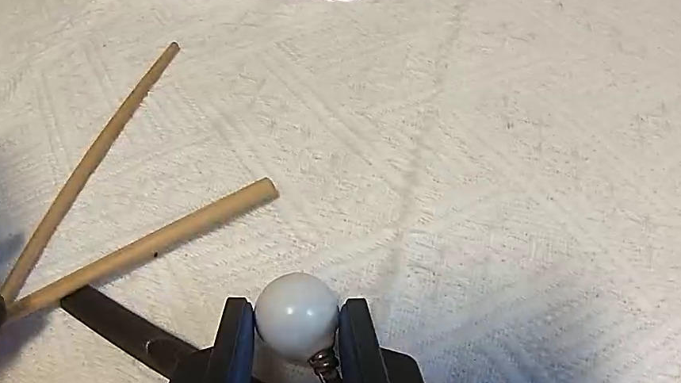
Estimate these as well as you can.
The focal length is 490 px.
1. After spinning the image half a turn, is the dark flat strip on the left-hand side?
[a] no
[b] yes
[a] no
2. In this frame rotated by 180 degrees, is the dark flat strip to the right or left of the white ball?
[a] left
[b] right
[b] right
